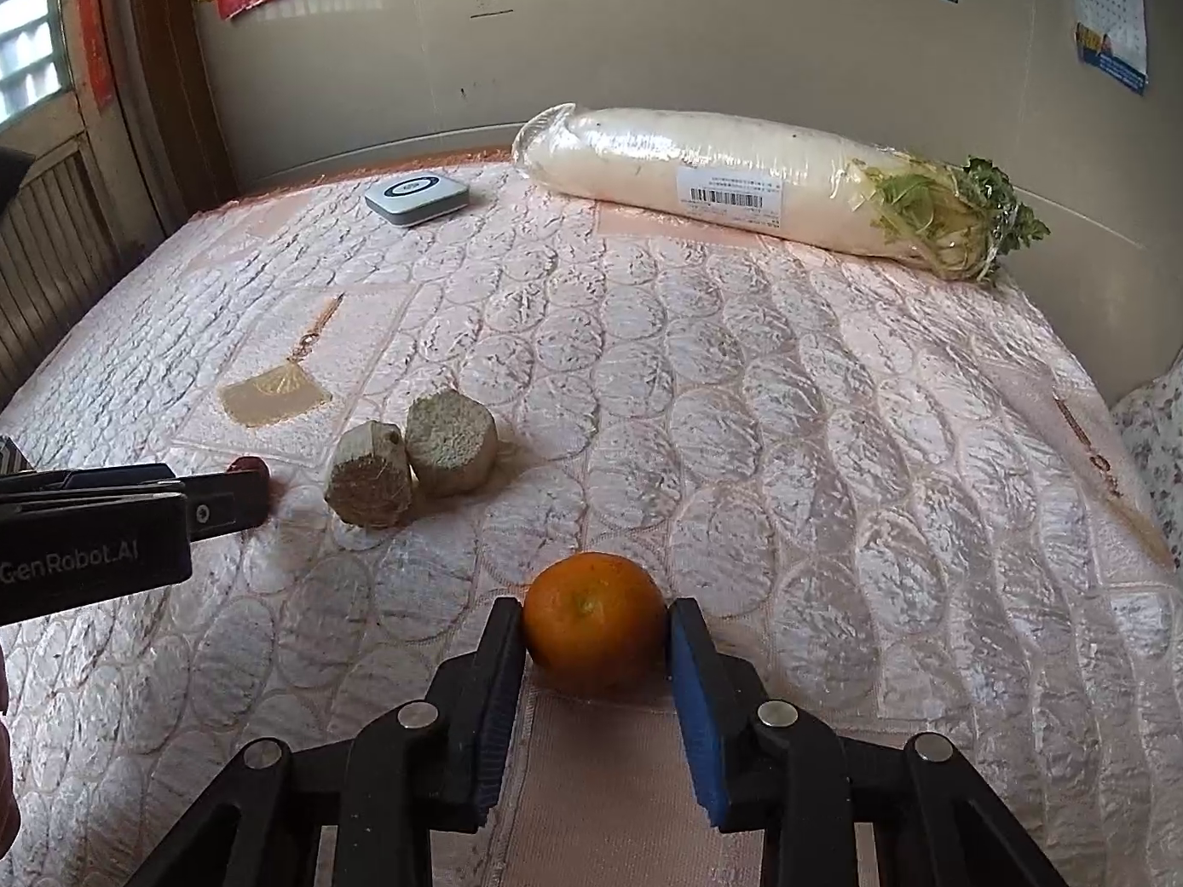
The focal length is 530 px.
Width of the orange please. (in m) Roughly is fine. 0.03m
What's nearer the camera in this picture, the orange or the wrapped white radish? The orange
